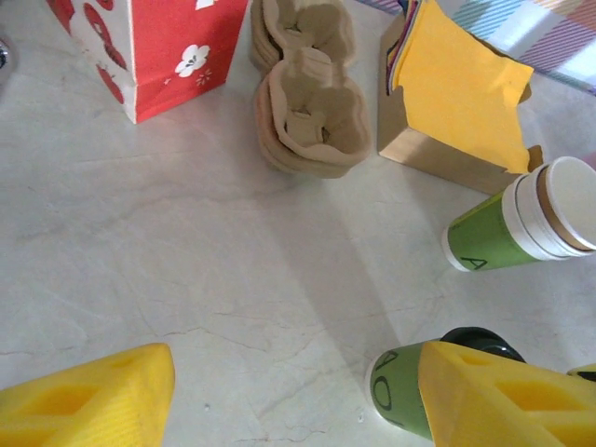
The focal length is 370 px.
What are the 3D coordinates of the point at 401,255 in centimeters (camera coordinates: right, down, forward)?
(12.0, 3.4, 40.1)

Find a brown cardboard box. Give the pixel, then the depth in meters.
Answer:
[438, 154], 0.423 meters

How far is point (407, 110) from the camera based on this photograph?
42.5 cm

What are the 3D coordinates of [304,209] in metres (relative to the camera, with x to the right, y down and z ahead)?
(0.012, -0.016, 0.376)

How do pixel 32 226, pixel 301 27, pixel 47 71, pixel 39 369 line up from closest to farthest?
1. pixel 39 369
2. pixel 32 226
3. pixel 47 71
4. pixel 301 27

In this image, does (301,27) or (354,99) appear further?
(301,27)

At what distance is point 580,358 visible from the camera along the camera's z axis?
17.69 inches

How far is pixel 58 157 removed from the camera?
0.996 ft

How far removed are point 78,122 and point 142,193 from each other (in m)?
0.085

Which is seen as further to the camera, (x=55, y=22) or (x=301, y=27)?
(x=301, y=27)

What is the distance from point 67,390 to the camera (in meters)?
0.070

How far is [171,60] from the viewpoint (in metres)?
0.297

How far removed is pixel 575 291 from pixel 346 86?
41.9 cm

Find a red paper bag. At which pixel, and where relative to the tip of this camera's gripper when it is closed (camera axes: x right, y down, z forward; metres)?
[163, 47], offset (-0.100, -0.170, 0.185)

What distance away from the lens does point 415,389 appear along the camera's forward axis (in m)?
0.268

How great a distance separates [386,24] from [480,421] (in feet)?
1.928

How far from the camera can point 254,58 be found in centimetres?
41.2

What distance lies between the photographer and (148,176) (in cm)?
32.7

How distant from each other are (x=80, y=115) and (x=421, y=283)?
375mm
